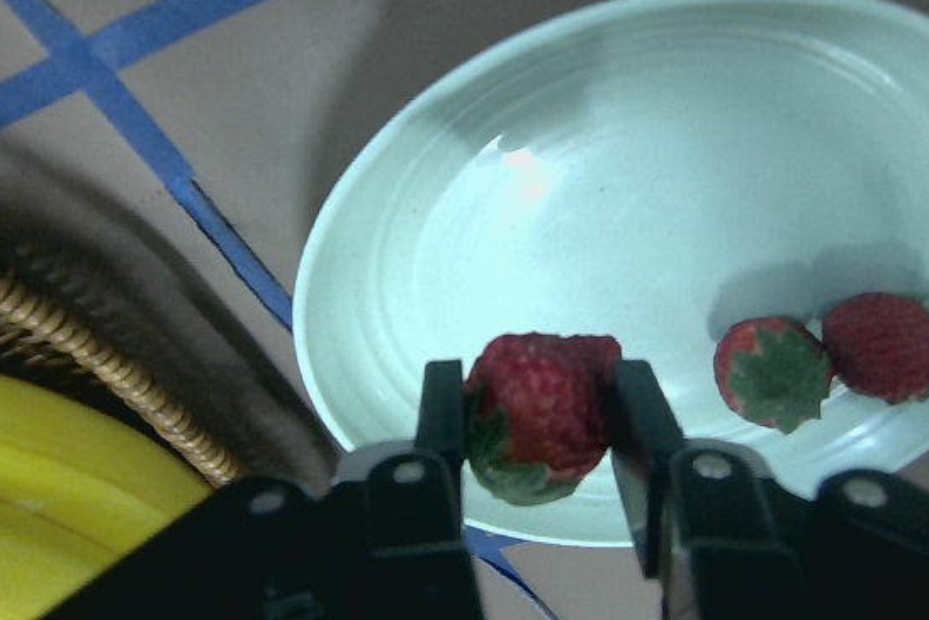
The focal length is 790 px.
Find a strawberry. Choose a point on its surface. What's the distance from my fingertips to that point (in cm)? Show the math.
Where the fingertips would meet: pixel (540, 402), depth ≈ 15.9 cm
Strawberry: pixel (535, 389), depth ≈ 14.2 cm
Forward = object depth − fingertip depth = 14.2 − 15.9 = -1.7 cm
Right of the fingertips ≈ -0.2 cm
Down from the fingertips ≈ -0.6 cm
Straight-line distance = √(forward² + right² + down²) = √((-1.7)² + (-0.2)² + (-0.6)²) = 1.8 cm
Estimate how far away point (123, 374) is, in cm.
19.1
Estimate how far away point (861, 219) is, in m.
0.209
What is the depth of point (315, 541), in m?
0.103
